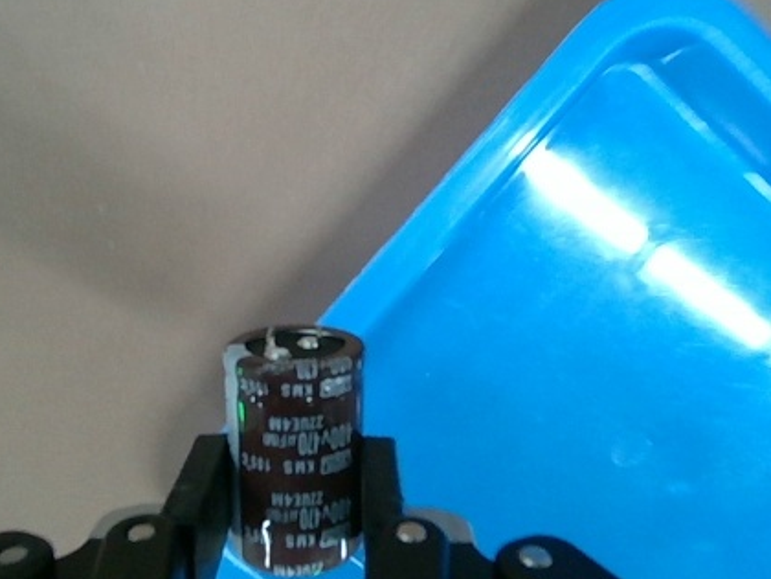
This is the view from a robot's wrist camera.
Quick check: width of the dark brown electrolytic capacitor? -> 2.6 centimeters
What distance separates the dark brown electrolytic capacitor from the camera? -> 14.3 centimeters
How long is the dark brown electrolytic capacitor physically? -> 5.1 centimeters
